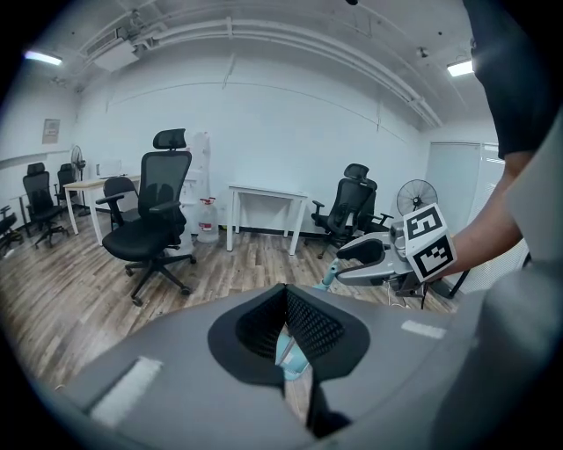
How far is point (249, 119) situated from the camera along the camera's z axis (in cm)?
137.2

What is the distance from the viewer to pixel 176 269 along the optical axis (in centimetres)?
97.1

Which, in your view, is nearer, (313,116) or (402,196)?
(313,116)

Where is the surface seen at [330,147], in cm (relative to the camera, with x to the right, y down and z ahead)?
(65.1, -104.8, 161.2)

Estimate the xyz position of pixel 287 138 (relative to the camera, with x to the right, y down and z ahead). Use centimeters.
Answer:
(6.0, -108.5, 151.7)

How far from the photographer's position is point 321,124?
4.886ft

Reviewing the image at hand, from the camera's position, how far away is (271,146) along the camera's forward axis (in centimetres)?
153.0

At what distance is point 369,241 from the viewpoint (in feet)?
0.762

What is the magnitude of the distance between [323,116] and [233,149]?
1260 mm

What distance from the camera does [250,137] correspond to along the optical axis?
145.6cm

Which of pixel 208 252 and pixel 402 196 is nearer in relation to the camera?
pixel 208 252

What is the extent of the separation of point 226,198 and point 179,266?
101.6cm

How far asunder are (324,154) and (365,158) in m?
0.705

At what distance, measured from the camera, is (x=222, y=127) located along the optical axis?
53.41 inches

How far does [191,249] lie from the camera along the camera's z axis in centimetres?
121.5

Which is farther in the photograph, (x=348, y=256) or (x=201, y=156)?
(x=201, y=156)

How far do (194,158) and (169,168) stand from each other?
2.018ft

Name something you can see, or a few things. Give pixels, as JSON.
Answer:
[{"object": "teal handle", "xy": [327, 277]}]
